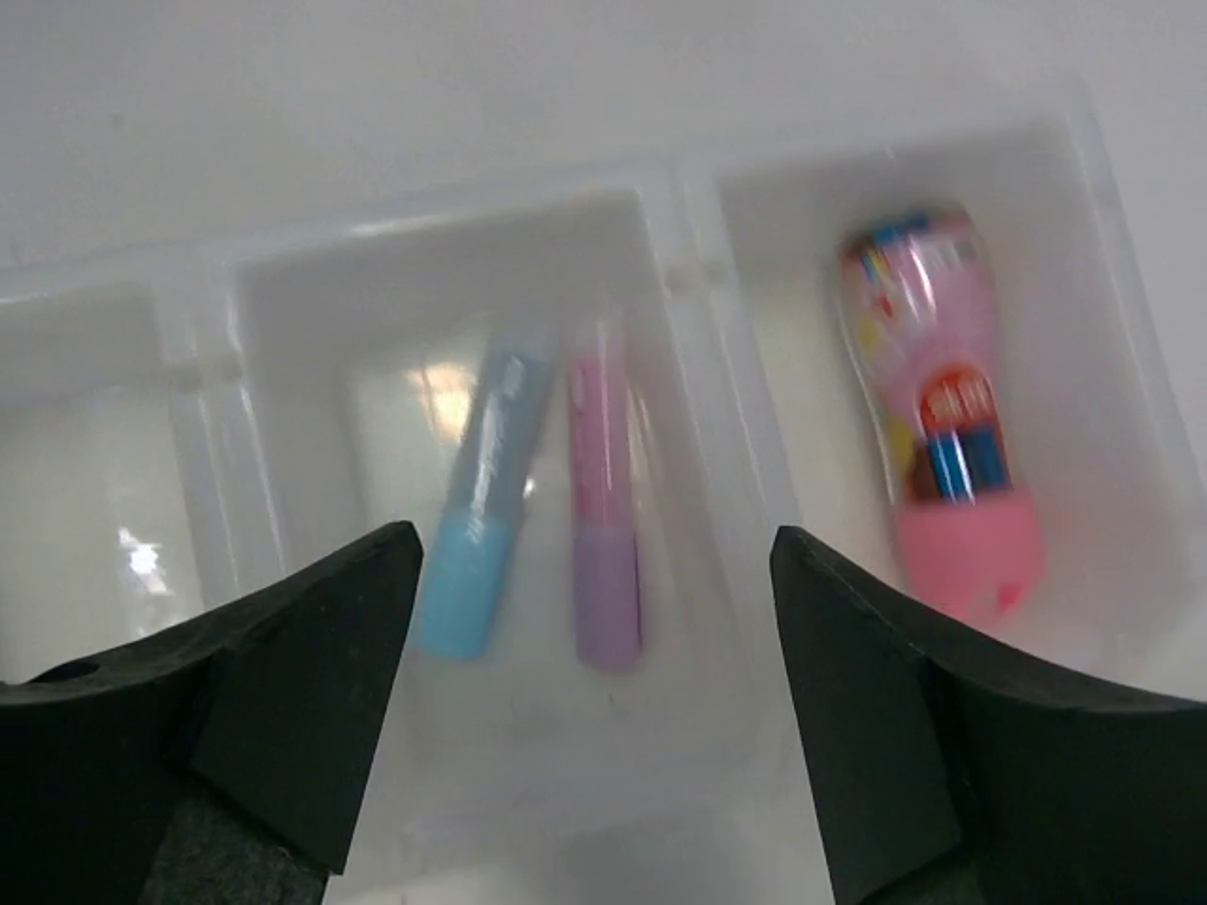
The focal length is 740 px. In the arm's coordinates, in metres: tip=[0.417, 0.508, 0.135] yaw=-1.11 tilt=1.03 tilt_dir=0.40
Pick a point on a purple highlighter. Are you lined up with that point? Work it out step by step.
Purple highlighter: at (606, 519)
Going straight down, the gripper lands at: (577, 550)
Error right in the picture ≈ 0.009 m
Error up in the picture ≈ 0.010 m
Picture right, in the arm's axes = (cos(yaw), sin(yaw)) = (cos(-1.11), sin(-1.11)) = (0.445, -0.896)
Picture up, in the arm's axes = (-sin(yaw), cos(yaw)) = (0.896, 0.445)
Move = error right × picture right + error up × picture up = 0.009 × (0.445, -0.896) + 0.010 × (0.896, 0.445) = (0.013, -0.004) m
Target = tip + move = (0.417, 0.508) + (0.013, -0.004) = (0.430, 0.504) m
Length of the move = √(0.013² + (-0.004)²) = 0.014 m
Lined up (within 0.02 m)? 0.014 < 0.02, so yes
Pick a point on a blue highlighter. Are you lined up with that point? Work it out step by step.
Blue highlighter: at (481, 506)
Going straight down, the gripper lands at: (577, 550)
Error right in the picture ≈ -0.030 m
Error up in the picture ≈ 0.013 m
Picture right, in the arm's axes = (cos(yaw), sin(yaw)) = (cos(-1.11), sin(-1.11)) = (0.445, -0.896)
Picture up, in the arm's axes = (-sin(yaw), cos(yaw)) = (0.896, 0.445)
Move = error right × picture right + error up × picture up = -0.030 × (0.445, -0.896) + 0.013 × (0.896, 0.445) = (-0.002, 0.033) m
Target = tip + move = (0.417, 0.508) + (-0.002, 0.033) = (0.415, 0.541) m
Length of the move = √((-0.002)² + 0.033²) = 0.033 m
Lined up (within 0.02 m)? 0.033 ≥ 0.02, so no
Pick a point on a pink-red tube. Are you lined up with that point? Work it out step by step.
Pink-red tube: at (936, 453)
Going straight down, the gripper lands at: (577, 550)
Error right in the picture ≈ 0.108 m
Error up in the picture ≈ 0.029 m
Picture right, in the arm's axes = (cos(yaw), sin(yaw)) = (cos(-1.11), sin(-1.11)) = (0.445, -0.896)
Picture up, in the arm's axes = (-sin(yaw), cos(yaw)) = (0.896, 0.445)
Move = error right × picture right + error up × picture up = 0.108 × (0.445, -0.896) + 0.029 × (0.896, 0.445) = (0.074, -0.084) m
Target = tip + move = (0.417, 0.508) + (0.074, -0.084) = (0.491, 0.424) m
Length of the move = √(0.074² + (-0.084)²) = 0.112 m
Lined up (within 0.02 m)? 0.112 ≥ 0.02, so no
